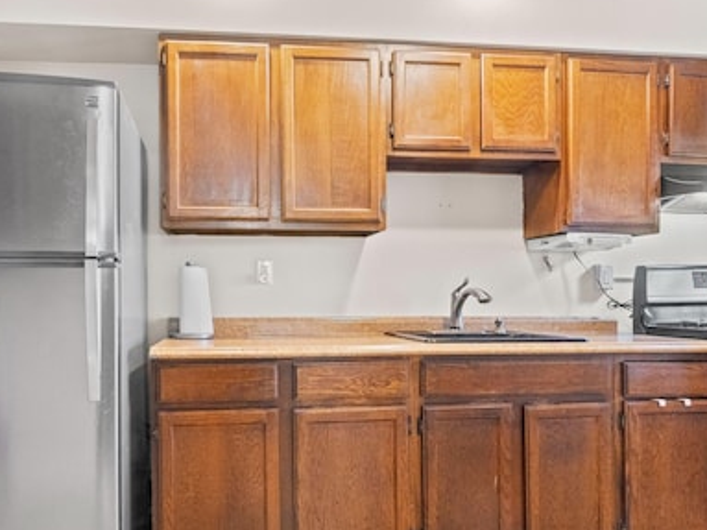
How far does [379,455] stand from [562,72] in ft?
5.87

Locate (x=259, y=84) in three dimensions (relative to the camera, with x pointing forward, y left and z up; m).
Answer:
(2.48, 0.39, 0.73)

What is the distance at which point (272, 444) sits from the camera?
214 centimetres

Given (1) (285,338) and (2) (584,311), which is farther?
(2) (584,311)

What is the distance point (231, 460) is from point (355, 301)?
1038 millimetres

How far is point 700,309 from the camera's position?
3115 millimetres

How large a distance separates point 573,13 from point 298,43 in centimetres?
119

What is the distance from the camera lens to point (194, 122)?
243 centimetres

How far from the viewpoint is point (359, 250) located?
292cm

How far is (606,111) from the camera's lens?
2820 mm

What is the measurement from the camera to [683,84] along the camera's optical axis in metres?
2.92

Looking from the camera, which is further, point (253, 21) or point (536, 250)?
point (536, 250)

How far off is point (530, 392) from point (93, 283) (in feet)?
5.25

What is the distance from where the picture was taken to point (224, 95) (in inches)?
96.6

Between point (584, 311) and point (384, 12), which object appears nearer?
point (384, 12)

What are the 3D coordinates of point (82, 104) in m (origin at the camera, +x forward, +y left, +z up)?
(1.85, 0.85, 0.50)

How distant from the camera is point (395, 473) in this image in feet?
7.33

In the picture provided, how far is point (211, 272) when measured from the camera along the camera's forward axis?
2.77 metres

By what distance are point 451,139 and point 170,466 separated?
5.63 ft

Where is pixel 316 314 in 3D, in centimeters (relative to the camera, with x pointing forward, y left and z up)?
(285, 18, -23)

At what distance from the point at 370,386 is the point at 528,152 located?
1256 millimetres
